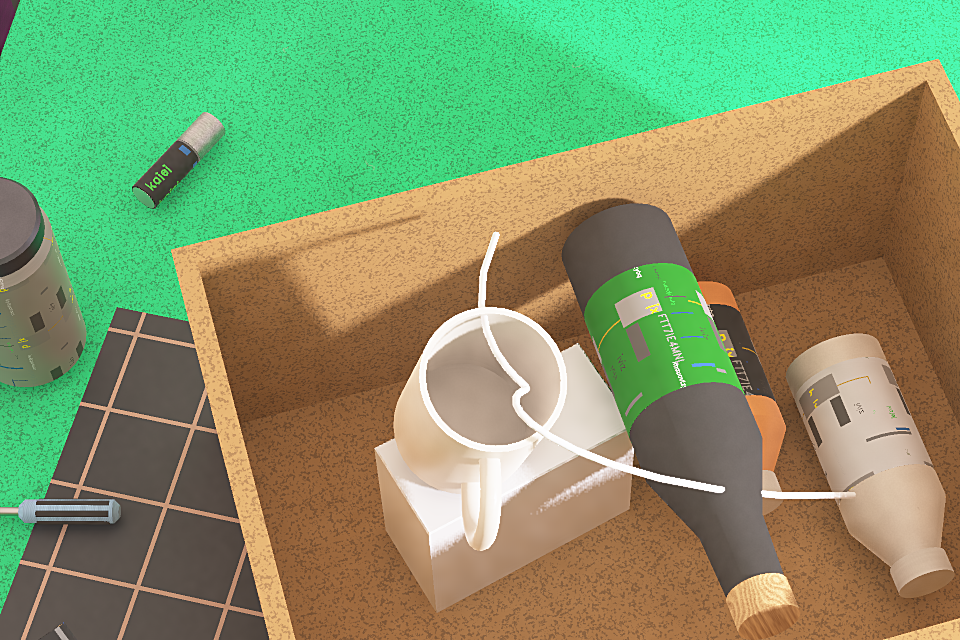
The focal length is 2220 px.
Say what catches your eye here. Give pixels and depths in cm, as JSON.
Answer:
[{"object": "screwdriver", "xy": [66, 511], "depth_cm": 118.9}, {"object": "mug", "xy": [478, 410], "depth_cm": 109.9}]

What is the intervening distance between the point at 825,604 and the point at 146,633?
0.36 m

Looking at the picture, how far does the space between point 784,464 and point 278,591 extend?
33.5 cm

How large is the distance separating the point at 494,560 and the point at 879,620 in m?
0.20

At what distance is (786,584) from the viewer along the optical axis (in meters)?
1.02

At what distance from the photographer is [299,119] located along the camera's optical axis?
1334 mm

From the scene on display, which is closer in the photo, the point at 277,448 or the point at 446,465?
the point at 446,465

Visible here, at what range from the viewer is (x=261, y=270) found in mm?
1103

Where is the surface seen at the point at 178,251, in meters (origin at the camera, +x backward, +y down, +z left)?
(-1.085, -0.033, 0.147)

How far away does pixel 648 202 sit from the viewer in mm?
1151

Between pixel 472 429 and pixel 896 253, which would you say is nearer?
pixel 472 429

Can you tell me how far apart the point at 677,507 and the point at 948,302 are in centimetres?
22.2

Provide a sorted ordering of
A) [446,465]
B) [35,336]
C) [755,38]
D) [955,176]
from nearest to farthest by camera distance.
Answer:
[446,465], [955,176], [35,336], [755,38]

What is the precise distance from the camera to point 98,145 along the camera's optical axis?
52.29 inches

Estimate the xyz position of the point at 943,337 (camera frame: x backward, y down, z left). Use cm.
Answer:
(-120.2, 0.9, -25.0)

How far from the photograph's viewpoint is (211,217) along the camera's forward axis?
4.264ft

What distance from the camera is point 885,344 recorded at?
48.85 inches

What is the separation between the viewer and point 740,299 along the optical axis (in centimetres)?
125.8
